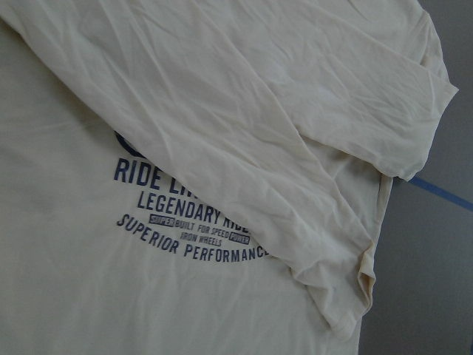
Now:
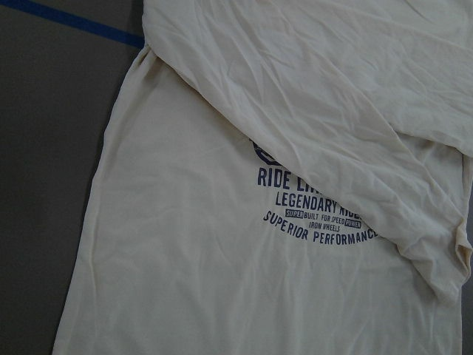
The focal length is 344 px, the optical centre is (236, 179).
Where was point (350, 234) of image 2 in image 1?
[235, 251]
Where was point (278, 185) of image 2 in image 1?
[144, 183]
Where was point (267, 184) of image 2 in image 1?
[128, 180]
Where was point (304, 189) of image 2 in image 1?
[178, 192]
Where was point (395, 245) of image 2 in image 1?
[289, 267]
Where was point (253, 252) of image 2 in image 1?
[94, 265]
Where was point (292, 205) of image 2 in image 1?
[160, 209]
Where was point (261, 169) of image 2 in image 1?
[121, 160]
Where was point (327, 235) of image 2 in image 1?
[204, 250]
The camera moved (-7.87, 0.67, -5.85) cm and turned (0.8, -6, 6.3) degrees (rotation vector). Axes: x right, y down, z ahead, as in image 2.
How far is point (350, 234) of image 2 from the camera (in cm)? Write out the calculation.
Same point in image 1: (235, 251)
Lens distortion: small
With the camera's turn undone = (235, 251) rotated by (-0.8, 6, -6.3) degrees = (279, 254)
Parallax in x = 279 - 350 = -71 px
Pixels from centre = 279 - 236 = 43 px
Depth = (focal length * move right - pixels from centre * move ahead) / parallax = (344 * (-7.87) - 43 * (-5.85)) / (-71) = (-2707.28 - (-251.55)) / (-71) = -2455.73 / (-71) = 34.6 cm
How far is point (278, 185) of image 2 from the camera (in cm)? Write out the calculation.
Same point in image 1: (144, 183)
Lens distortion: small
With the camera's turn undone = (144, 183) rotated by (-0.8, 6, -6.3) degrees = (183, 196)
Parallax in x = 183 - 278 = -95 px
Pixels from centre = 183 - 236 = -53 px
Depth = (focal length * move right - pixels from centre * move ahead) / parallax = (344 * (-7.87) - (-53) * (-5.85)) / (-95) = (-2707.28 - 310.05) / (-95) = -3017.33 / (-95) = 31.8 cm
